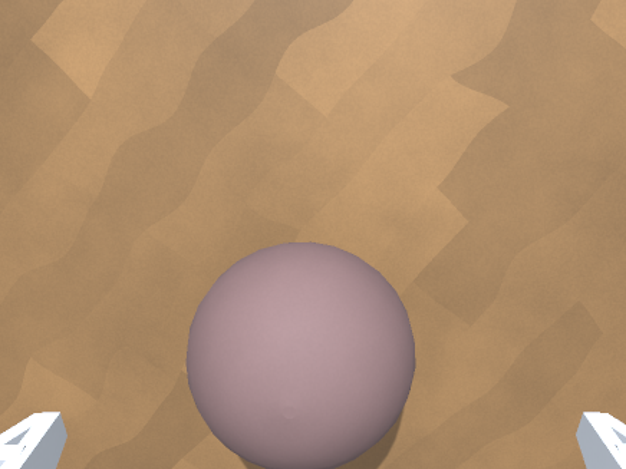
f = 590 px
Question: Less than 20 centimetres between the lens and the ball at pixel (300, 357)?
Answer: Yes

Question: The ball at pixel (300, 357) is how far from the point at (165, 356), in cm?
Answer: About 9.0 centimetres

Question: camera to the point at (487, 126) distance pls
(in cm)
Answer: About 18.9 centimetres

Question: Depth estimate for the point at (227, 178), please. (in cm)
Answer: About 19.9 centimetres

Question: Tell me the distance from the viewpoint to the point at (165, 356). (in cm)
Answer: About 21.6 centimetres

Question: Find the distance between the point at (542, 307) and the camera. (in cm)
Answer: About 20.1 centimetres

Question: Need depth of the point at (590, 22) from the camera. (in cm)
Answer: About 17.9 centimetres

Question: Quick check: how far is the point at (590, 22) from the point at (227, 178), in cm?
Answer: About 12.4 centimetres

